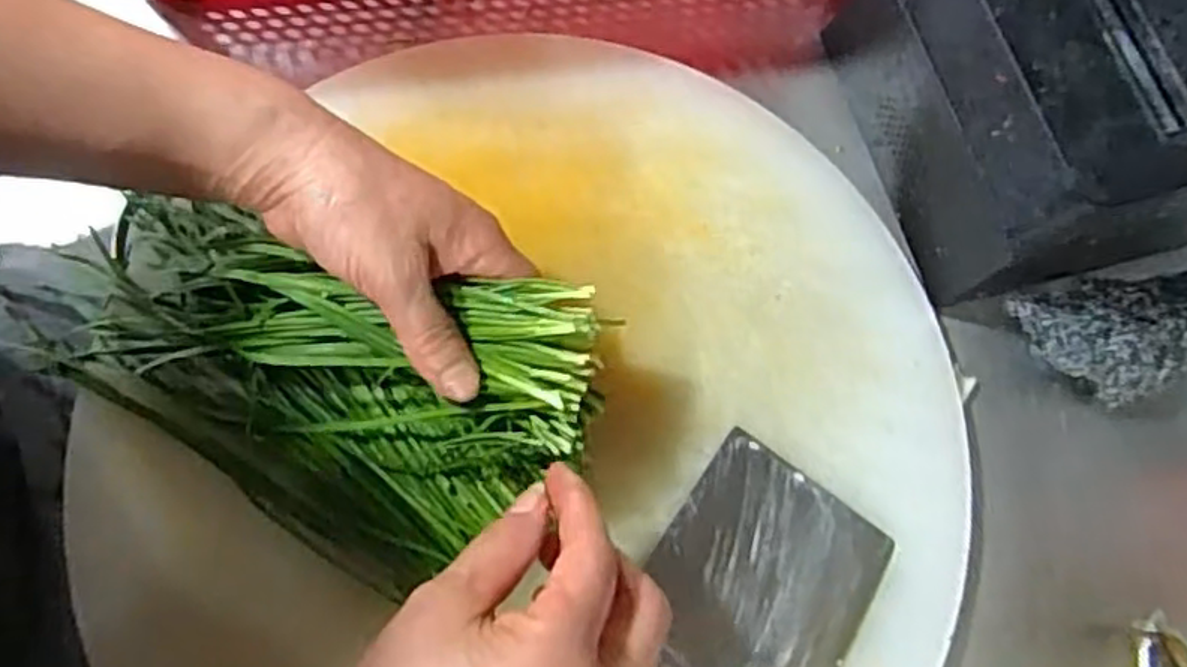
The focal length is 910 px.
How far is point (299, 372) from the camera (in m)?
0.337
